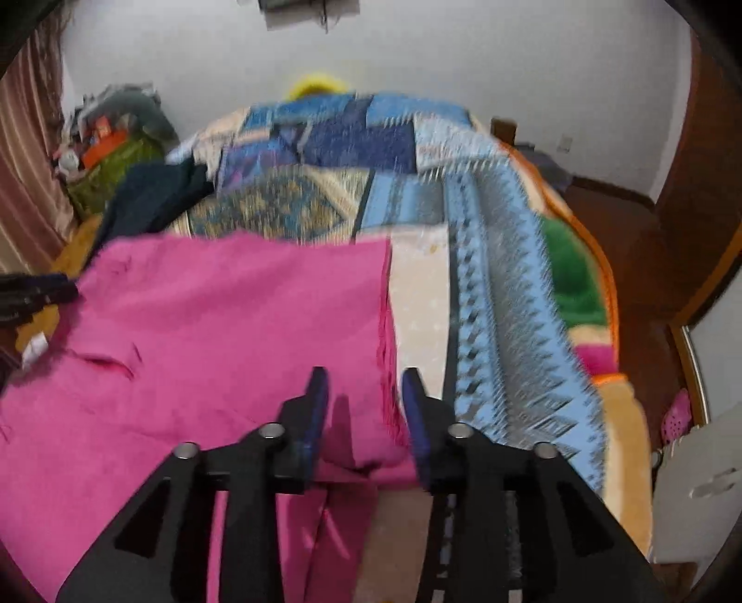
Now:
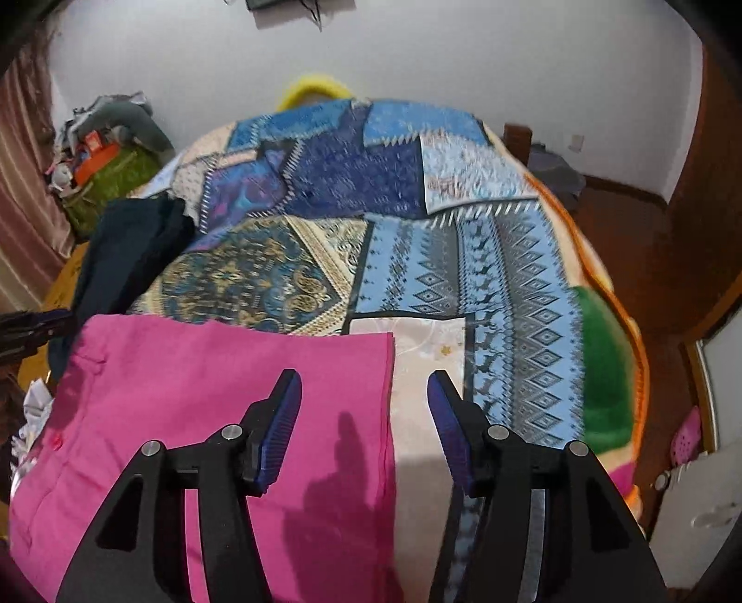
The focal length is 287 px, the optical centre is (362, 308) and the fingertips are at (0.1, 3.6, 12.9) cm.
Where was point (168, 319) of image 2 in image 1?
[194, 237]
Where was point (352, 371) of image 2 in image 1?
[358, 263]
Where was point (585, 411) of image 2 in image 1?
[556, 295]
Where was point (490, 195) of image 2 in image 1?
[469, 155]
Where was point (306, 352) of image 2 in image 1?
[318, 255]
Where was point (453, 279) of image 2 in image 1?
[439, 205]
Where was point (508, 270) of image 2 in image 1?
[483, 201]
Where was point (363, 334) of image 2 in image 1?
[366, 241]
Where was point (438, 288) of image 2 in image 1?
[427, 209]
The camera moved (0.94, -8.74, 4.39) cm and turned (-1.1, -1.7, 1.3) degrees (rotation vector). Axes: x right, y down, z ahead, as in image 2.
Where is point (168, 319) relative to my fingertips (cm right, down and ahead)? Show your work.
In image 1: (194, 237)
Lens distortion: too large to triangulate
Estimated depth: about 22.9 cm
Right of the camera: about -18.6 cm
Down from the camera: about 1.1 cm
Offset = (right, down, depth) - fingertips = (-18.6, 1.1, 22.9) - (0.1, 3.6, 12.9) = (-18.7, -2.5, 10.0) cm
Between the fingers? no
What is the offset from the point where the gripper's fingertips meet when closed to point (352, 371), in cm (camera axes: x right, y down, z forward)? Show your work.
In image 1: (358, 263)
Lens distortion: small
With the camera's turn undone = (358, 263) rotated by (1.1, 1.7, -1.3) degrees = (365, 257)
Parallax in y = 257 - 371 = -114 px
Pixels from centre = 257 - 308 = -51 px
Depth = (focal length * move down - pixels from centre * move ahead) / parallax = (287 * (-8.74) - (-51) * 4.39) / (-114) = (-2508.38 - (-223.89)) / (-114) = -2284.49 / (-114) = 20.0 cm
Right of the camera = (x - centre x) * depth / focal length = (352 - 362) * 20.0 / 287 = -0.7 cm
Down from the camera = (y - centre y) * depth / focal length = (371 - 308) * 20.0 / 287 = 4.4 cm
Offset = (right, down, depth) - fingertips = (-0.7, 4.4, 20.0) - (0.1, 3.6, 12.9) = (-0.8, 0.8, 7.1) cm
Between the fingers? no
